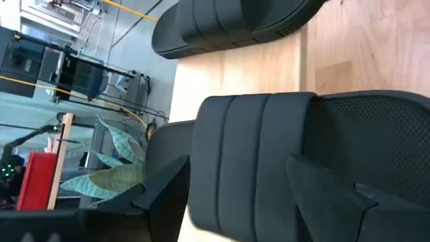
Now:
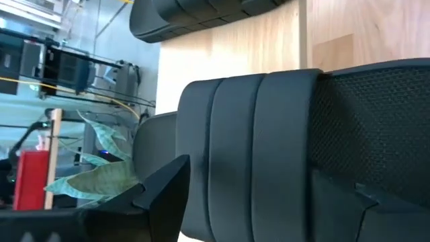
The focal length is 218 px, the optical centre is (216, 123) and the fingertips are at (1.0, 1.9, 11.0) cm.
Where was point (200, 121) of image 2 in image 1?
[215, 130]
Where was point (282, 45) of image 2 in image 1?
[285, 70]
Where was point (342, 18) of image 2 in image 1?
[343, 46]
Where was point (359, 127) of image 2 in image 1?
[347, 141]
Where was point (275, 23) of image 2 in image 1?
[280, 50]
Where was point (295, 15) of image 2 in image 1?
[298, 45]
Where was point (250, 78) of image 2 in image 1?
[258, 96]
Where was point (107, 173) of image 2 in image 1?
[122, 173]
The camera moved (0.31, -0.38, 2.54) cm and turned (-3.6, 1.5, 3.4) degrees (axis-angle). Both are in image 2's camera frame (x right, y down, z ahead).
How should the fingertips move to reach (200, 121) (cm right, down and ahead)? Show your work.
Match in image 1: (215, 130)
Lens distortion: small
Corrected for the turn = (215, 130) rotated by (3.6, -1.5, -3.4) degrees = (209, 117)
Parallax in x = 209 − 200 = 9 px, too small to triangulate
Depth by eye ≈ 11.7 cm
Right of the camera = (x − centre x) × depth / focal length = (200 − 216) × 11.7 / 218 = -0.9 cm
Down from the camera = (y − centre y) × depth / focal length = (121 − 123) × 11.7 / 218 = -0.1 cm
From the fingertips = (right, down, depth) − fingertips = (-0.9, -0.1, 11.7) − (1.0, 1.9, 11.0) = (-1.9, -2.0, 0.7) cm
Is that point where the fingertips would close? maybe
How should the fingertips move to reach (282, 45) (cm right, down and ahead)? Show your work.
Match in image 1: (285, 70)
Lens distortion: small
Corrected for the turn = (285, 70) rotated by (3.6, -1.5, -3.4) degrees = (276, 52)
Parallax in y = 52 − 45 = 7 px, too small to triangulate
Depth by eye ≈ 14.8 cm
Right of the camera = (x − centre x) × depth / focal length = (282 − 216) × 14.8 / 218 = 4.5 cm
Down from the camera = (y − centre y) × depth / focal length = (45 − 123) × 14.8 / 218 = -5.3 cm
From the fingertips = (right, down, depth) − fingertips = (4.5, -5.3, 14.8) − (1.0, 1.9, 11.0) = (3.5, -7.2, 3.8) cm
Is that point where the fingertips would close? no
